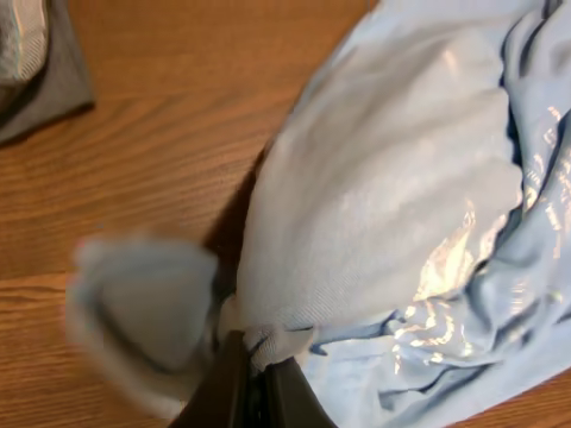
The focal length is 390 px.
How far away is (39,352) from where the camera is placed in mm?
247

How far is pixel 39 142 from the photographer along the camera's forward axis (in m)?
0.267

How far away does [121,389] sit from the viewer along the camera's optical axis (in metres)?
0.254

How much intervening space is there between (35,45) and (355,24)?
0.243 meters

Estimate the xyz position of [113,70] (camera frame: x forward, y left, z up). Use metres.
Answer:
(0.284, 0.131, 0.109)

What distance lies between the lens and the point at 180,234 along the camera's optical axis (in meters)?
0.276

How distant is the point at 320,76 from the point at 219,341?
0.698ft

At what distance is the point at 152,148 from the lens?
28.2 cm

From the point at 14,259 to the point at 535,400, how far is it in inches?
15.74

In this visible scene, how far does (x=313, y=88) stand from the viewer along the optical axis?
0.300m

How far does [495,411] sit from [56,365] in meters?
0.321

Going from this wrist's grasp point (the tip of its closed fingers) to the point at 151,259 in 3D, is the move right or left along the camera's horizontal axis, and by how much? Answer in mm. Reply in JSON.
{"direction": "left", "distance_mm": 87}

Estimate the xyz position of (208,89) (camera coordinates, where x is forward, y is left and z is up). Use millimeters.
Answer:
(296, 60, 97)

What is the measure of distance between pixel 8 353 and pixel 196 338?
4.93 inches

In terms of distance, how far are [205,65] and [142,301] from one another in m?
0.185

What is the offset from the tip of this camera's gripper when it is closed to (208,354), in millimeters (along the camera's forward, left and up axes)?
(173, 46, -65)

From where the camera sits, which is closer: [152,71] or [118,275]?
[118,275]

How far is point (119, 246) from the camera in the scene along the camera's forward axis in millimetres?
267

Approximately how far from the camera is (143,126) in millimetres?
283

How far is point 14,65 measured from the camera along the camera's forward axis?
22.5 cm

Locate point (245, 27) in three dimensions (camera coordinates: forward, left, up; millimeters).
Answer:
(310, 33, 151)

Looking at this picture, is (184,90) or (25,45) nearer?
(25,45)

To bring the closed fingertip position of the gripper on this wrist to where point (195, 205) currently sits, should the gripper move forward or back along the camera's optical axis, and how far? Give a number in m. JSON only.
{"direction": "forward", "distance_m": 0.187}

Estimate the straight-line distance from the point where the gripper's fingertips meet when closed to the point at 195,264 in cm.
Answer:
18.8
